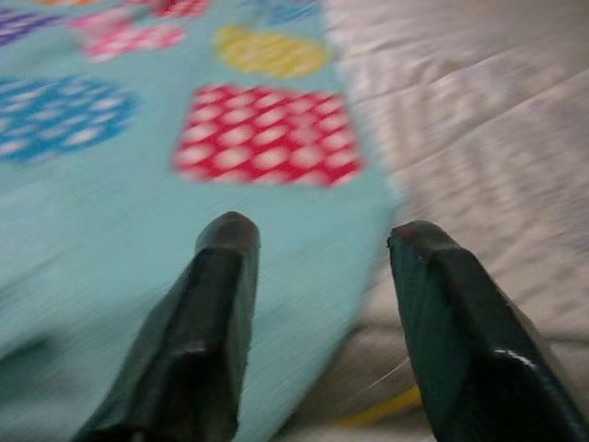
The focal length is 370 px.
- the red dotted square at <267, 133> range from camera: 30.2cm.
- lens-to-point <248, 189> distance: 24.0cm.
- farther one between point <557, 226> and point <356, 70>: Point <356, 70>.
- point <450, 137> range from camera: 34.2cm.
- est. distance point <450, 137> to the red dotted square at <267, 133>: 17.0cm.
